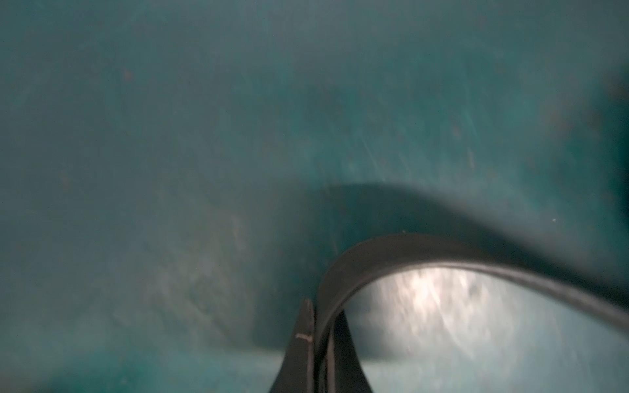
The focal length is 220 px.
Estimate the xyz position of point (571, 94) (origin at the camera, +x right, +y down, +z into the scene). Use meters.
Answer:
(0.101, -0.036, 0.086)

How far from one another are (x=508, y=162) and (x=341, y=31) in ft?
0.28

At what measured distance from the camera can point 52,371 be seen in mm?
116

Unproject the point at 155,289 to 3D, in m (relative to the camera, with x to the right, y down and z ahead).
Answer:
(-0.076, 0.044, 0.107)

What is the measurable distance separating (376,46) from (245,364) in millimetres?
146

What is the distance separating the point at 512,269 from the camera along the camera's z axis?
0.291ft

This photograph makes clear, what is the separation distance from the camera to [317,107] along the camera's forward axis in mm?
94

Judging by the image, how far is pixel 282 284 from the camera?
0.10 m

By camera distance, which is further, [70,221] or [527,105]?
[70,221]

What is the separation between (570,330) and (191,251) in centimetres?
16.8

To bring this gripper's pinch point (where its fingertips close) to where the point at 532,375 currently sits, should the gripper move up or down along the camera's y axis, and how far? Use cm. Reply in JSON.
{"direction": "down", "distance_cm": 2.3}

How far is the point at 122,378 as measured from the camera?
11.2cm

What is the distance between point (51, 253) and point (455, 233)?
0.19 meters

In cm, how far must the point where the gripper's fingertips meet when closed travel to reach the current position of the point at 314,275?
1.6

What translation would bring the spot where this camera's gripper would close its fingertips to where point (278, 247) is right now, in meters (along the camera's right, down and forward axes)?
(-0.015, -0.027, 0.005)

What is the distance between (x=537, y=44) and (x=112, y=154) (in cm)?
18.7

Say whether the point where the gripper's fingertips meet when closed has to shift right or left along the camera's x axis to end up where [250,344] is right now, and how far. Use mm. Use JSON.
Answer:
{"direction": "left", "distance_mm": 29}

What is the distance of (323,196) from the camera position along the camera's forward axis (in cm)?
9.6

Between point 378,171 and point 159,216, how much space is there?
10.3 centimetres

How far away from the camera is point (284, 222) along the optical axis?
9.9 centimetres

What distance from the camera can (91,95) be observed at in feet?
0.34

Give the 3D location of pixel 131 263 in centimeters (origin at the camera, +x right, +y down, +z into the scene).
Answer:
(-8.8, 3.2, 10.7)

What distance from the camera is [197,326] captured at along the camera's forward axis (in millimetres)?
106

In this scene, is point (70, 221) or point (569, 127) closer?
point (569, 127)
